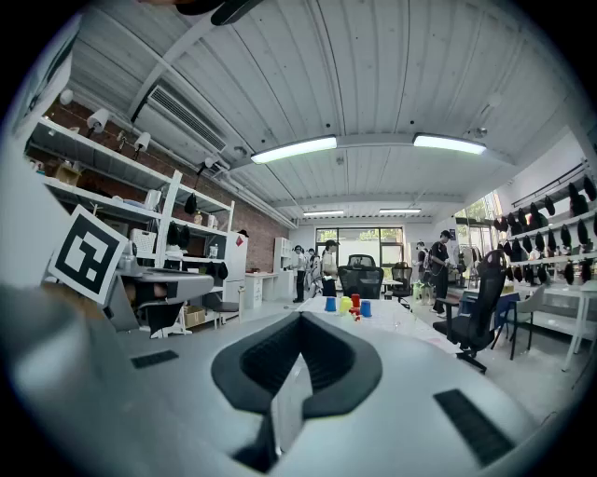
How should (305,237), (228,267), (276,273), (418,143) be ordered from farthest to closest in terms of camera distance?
(305,237) > (276,273) > (228,267) > (418,143)

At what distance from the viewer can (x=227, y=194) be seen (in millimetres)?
2828

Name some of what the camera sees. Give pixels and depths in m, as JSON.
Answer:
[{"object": "worktop", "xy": [389, 320], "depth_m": 0.582}]

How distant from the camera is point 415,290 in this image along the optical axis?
333.4 centimetres

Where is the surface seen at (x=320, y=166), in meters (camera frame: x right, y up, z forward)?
(0.368, 1.506, 2.556)

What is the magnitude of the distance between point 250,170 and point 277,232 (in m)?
2.56

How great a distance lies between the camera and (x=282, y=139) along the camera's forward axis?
1.91m

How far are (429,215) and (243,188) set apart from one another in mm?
6129

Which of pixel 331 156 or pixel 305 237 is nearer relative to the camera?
pixel 331 156

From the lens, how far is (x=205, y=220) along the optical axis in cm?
232.2

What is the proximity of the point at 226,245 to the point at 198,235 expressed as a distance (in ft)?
2.14

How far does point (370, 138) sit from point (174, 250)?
118.78 inches

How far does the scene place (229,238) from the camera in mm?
2203

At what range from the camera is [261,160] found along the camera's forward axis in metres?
1.88

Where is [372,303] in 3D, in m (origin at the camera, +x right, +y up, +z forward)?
(0.506, -0.432, 0.900)

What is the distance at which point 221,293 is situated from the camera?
2008mm

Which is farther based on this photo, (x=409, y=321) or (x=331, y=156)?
(x=331, y=156)

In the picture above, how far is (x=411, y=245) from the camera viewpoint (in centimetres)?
405.2
